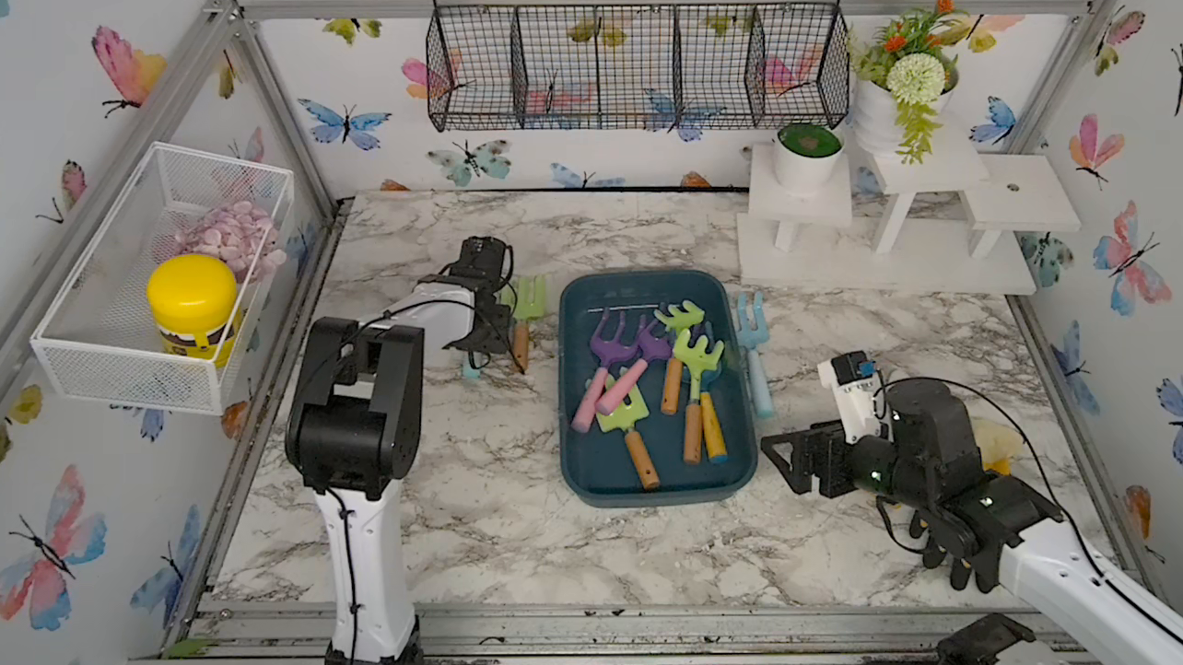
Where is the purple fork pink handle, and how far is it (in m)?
(607, 352), 1.034 m
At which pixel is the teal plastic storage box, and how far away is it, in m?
(601, 468), 0.916 m
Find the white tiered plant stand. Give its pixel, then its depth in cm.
(893, 226), 109.3 cm
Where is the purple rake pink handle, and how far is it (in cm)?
(652, 344), 103.9 cm
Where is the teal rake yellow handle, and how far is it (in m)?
(715, 444), 0.928 m
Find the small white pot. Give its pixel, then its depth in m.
(807, 154), 0.974 m
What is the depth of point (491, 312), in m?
0.833
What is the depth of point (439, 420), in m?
0.975
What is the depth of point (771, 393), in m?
0.990
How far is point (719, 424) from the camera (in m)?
0.945
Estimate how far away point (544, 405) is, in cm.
98.8
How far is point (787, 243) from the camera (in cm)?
113.4
